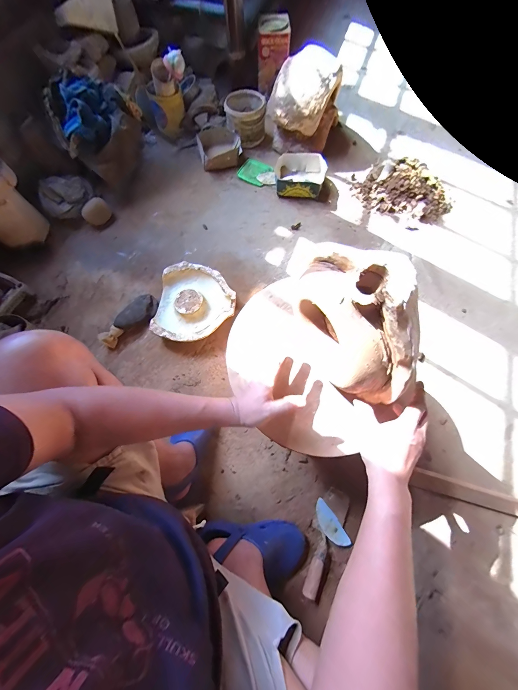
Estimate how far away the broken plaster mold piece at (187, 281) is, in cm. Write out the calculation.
Edge pixels: (158, 306), (236, 306)
Physical span ~ 27.4 cm
Span in the image = 236 - 158 = 78 px
Focal length ~ 250 px
Depth = focal length * physical span / span in the image = 250 * 27.4 / 78 = 87.8 cm
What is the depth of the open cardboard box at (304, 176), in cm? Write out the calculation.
Edge pixels: (274, 171), (327, 171)
Physical span ~ 23.2 cm
Span in the image = 327 - 274 = 53 px
Depth = focal length * physical span / span in the image = 250 * 23.2 / 53 = 109.4 cm
